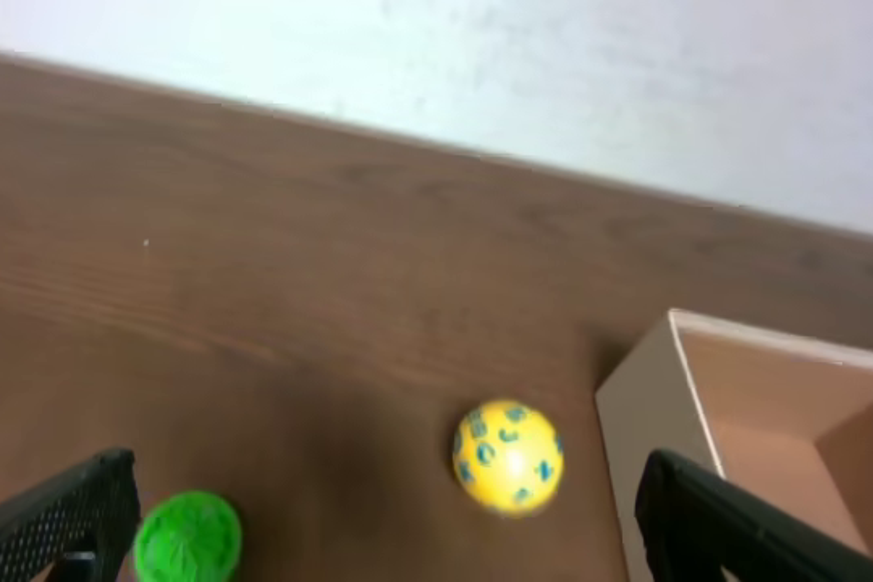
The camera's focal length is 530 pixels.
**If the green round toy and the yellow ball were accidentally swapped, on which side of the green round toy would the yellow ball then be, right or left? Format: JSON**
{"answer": "left"}

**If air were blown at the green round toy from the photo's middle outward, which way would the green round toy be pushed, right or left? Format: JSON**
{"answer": "left"}

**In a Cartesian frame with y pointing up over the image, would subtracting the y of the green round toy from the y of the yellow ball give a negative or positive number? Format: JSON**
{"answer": "positive"}

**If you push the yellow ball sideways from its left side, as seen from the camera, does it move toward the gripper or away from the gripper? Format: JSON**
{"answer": "away from the gripper"}

